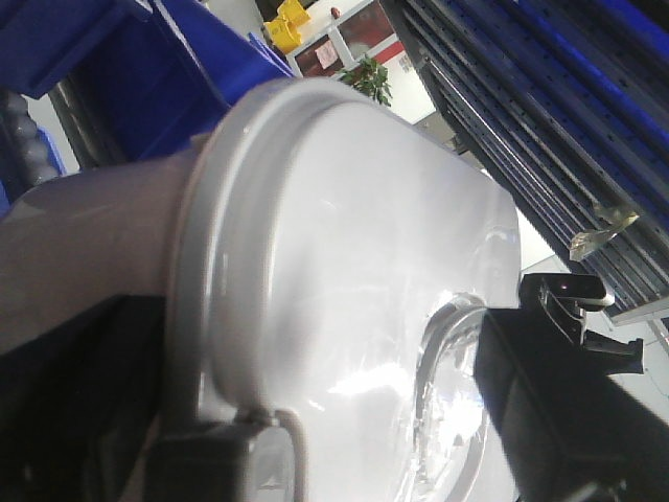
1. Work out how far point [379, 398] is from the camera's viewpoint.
Roughly 5.2 inches
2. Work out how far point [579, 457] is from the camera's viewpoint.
Roughly 2.7 inches
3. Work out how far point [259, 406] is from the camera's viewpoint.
Roughly 4.1 inches
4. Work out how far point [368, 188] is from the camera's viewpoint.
Roughly 5.2 inches
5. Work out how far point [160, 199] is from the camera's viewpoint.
Roughly 4.7 inches
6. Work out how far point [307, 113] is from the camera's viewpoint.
Roughly 4.8 inches
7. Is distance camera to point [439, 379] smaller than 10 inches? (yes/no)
Yes
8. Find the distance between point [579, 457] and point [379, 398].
Roughly 2.6 inches
